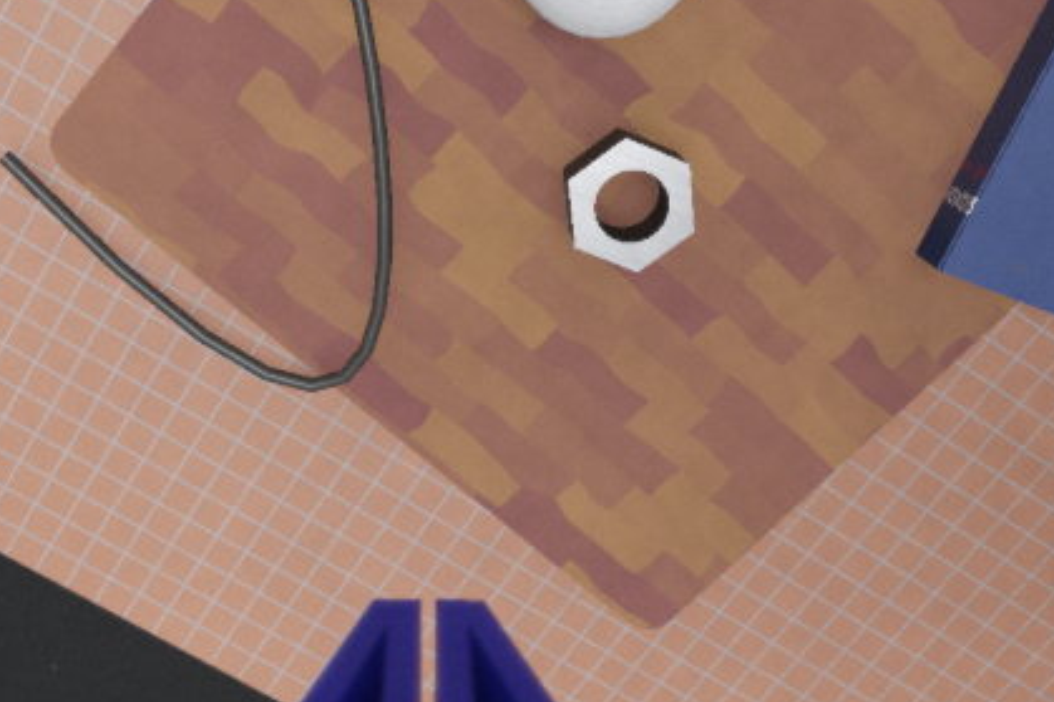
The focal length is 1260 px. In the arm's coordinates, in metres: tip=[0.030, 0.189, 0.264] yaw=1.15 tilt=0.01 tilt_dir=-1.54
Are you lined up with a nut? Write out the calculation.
Nut: at (655, 225)
Going straight down, the gripper lands at: (435, 52)
Gap right in the picture ≈ 0.072 m
Gap up in the picture ≈ -0.054 m
Picture right, in the arm's axes = (cos(yaw), sin(yaw)) = (cos(1.15), sin(1.15)) = (0.408, 0.913)
Picture up, in the arm's axes = (-sin(yaw), cos(yaw)) = (-0.913, 0.408)
Move = gap right * picture right + gap up * picture up = 0.072 * (0.408, 0.913) + (-0.054) * (-0.913, 0.408) = (0.079, 0.044) m
New position = tip + move = (0.030, 0.189) + (0.079, 0.044) = (0.109, 0.233) m
Length of the move = sqrt(0.079^2 + 0.044^2) = 0.090 m
Lined up (within 0.02 m)? 0.090 >= 0.02, so no
